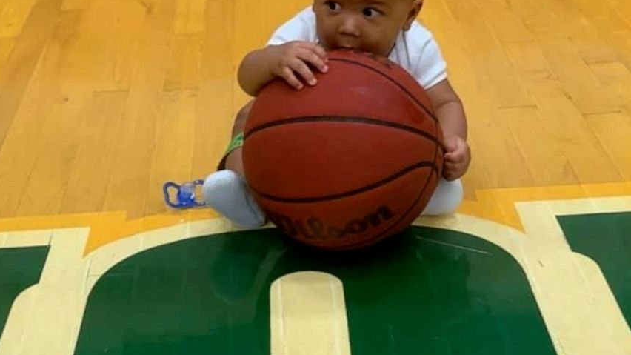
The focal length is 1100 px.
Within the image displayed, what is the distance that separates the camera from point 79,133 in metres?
2.28

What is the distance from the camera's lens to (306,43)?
1.76m

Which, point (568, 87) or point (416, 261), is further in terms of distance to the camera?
point (568, 87)

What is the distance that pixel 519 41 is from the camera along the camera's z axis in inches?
106

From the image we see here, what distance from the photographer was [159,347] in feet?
5.25

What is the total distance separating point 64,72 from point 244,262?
0.96m

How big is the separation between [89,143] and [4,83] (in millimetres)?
394

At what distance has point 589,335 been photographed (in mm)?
1596

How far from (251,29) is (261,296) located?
1.21 m

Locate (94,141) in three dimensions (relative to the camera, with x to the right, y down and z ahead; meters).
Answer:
(-0.45, -0.07, 2.25)

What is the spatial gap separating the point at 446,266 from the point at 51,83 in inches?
45.2

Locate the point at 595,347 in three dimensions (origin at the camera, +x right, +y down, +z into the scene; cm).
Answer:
(40, 24, 157)

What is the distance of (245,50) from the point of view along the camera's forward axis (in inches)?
104

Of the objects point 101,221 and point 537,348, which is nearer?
point 537,348

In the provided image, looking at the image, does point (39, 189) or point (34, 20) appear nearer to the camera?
point (39, 189)

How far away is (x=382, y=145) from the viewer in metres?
1.67

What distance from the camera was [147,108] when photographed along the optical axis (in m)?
2.39

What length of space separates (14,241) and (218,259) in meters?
0.37

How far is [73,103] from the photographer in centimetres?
241

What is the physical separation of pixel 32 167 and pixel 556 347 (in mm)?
1097

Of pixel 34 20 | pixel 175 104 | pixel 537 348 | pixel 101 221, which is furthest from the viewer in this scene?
pixel 34 20

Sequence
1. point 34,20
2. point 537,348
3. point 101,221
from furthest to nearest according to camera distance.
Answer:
point 34,20, point 101,221, point 537,348

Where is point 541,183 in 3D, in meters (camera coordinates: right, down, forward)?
(0.42, 0.01, 2.05)
